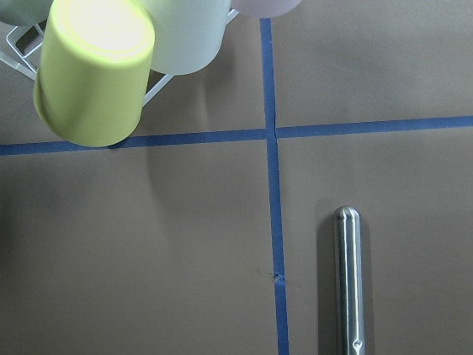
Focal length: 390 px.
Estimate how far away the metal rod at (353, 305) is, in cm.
33.9
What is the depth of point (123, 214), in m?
0.364
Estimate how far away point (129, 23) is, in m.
0.217
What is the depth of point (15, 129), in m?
0.366
